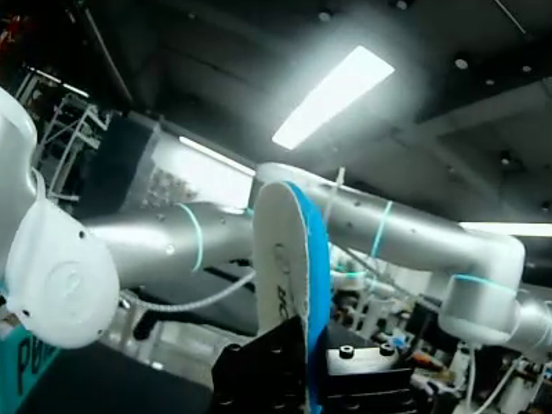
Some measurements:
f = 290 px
[request] Which is farther out, pixel 228,193 or pixel 195,98?
[reply] That would be pixel 228,193.
[request] Which is farther out, pixel 403,93 or pixel 95,44?
[reply] That would be pixel 95,44.
[request] Which is farther out, pixel 331,28 or pixel 498,207?
[reply] That would be pixel 498,207.
[request] What's the depth of pixel 133,388 in this frame?
[reply] Around 50 cm.
[request] What's the 3D distance pixel 403,93 to pixel 95,44?
[reply] Somewhere around 398 cm.
[request] Based on this photo, what's the distance between pixel 133,388 and pixel 498,207?
[reply] Approximately 422 cm.
